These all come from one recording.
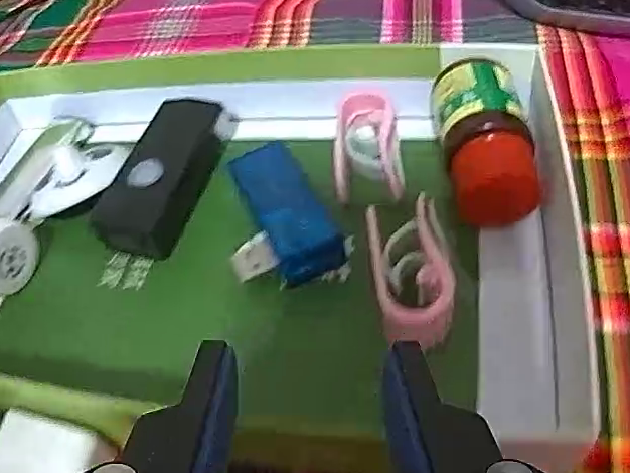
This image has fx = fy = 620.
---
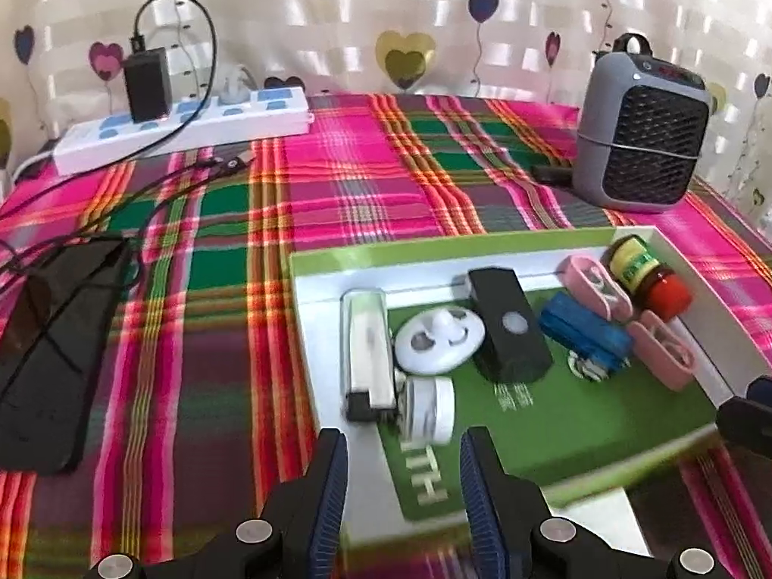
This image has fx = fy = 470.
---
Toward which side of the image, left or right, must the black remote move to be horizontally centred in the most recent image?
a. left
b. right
a

